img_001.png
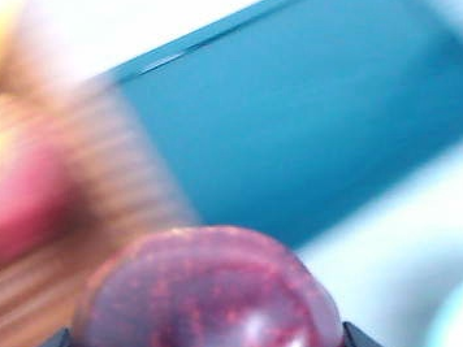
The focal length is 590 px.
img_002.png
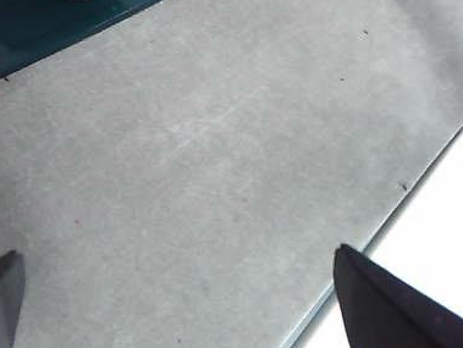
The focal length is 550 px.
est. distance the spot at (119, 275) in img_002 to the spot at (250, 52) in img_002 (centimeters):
22.7
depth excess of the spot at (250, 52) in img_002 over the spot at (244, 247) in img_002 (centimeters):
7.6
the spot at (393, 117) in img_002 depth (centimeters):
52.0
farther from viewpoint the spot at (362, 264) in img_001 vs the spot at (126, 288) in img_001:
spot at (362, 264) in img_001
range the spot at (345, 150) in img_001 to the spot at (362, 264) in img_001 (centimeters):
7.3
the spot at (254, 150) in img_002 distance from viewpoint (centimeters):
43.5
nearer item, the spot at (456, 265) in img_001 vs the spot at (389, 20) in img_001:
spot at (456, 265) in img_001
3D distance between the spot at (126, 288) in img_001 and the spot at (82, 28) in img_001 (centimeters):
31.2
